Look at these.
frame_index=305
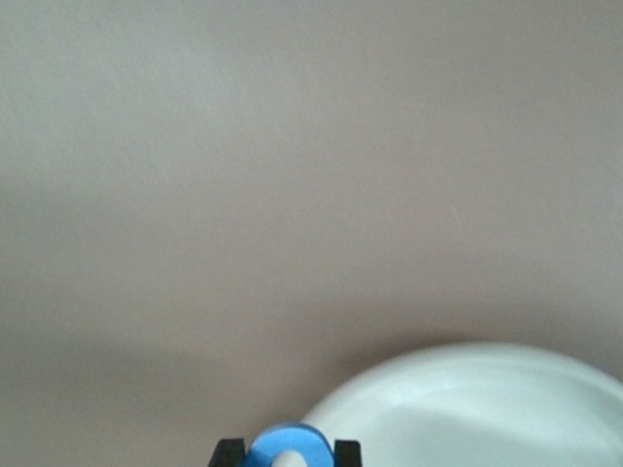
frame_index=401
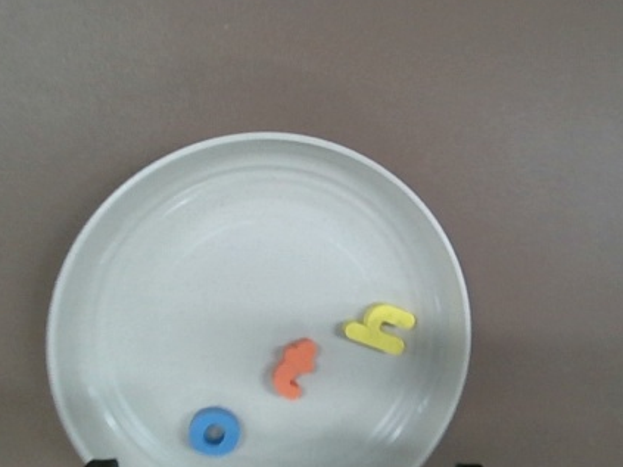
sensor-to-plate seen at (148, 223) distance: 26.9 centimetres
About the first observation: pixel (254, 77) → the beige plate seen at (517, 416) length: 19.0 centimetres
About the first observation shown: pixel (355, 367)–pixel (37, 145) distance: 17.7 centimetres
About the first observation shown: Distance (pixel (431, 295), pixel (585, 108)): 10.3 centimetres
